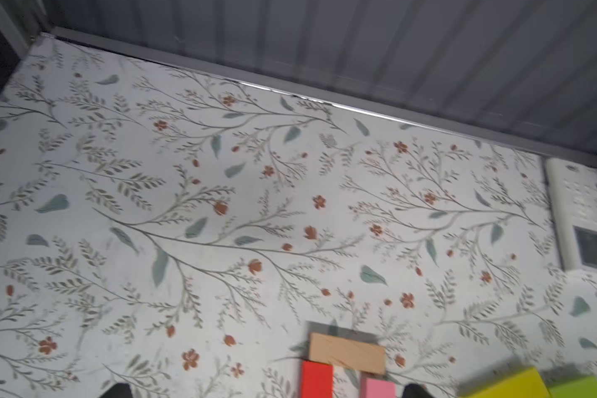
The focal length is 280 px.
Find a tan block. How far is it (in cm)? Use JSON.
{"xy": [333, 350], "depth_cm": 27.0}
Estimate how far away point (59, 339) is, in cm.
25.8
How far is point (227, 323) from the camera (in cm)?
28.0
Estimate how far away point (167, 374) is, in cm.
25.9
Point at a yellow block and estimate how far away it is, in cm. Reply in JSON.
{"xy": [520, 392], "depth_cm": 28.0}
